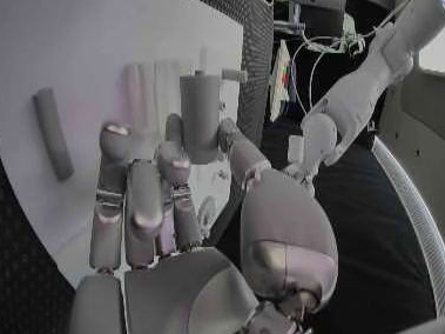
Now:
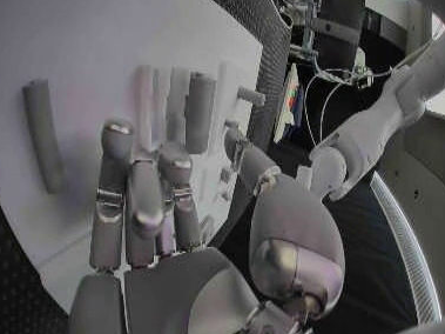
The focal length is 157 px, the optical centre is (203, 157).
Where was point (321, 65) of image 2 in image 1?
[309, 37]
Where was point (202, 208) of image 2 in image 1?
[201, 191]
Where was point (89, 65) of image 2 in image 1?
[87, 71]
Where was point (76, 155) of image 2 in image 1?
[83, 149]
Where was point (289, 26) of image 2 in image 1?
[270, 3]
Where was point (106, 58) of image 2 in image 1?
[100, 63]
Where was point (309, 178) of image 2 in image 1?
[301, 147]
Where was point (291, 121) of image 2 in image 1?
[286, 97]
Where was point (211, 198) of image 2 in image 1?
[210, 178]
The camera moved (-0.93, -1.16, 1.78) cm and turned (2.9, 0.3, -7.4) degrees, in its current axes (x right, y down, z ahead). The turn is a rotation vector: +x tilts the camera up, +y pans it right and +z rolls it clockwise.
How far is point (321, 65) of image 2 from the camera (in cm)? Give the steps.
In image 1: (309, 37)
Lens distortion: too large to triangulate
Depth ~ 87.1 cm
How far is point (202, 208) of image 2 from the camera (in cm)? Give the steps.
In image 1: (201, 191)
Lens distortion: too large to triangulate
Depth ~ 27.8 cm
